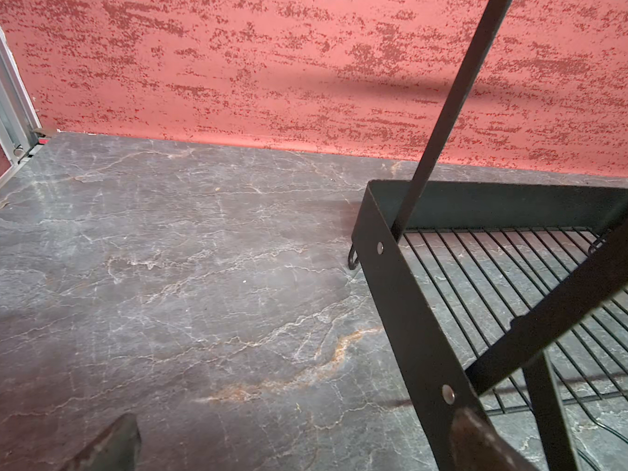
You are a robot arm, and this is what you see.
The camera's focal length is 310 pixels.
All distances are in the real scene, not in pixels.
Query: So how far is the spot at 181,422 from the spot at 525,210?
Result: 328 millimetres.
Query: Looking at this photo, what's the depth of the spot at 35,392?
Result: 167 millimetres.
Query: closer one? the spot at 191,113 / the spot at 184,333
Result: The spot at 184,333.
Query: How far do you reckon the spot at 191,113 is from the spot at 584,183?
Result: 566 millimetres.
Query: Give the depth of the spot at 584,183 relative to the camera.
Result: 490 millimetres.
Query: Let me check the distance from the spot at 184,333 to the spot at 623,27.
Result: 580 millimetres.
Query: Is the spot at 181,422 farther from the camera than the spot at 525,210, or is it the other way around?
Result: The spot at 525,210.
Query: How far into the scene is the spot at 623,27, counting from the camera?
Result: 409 millimetres.
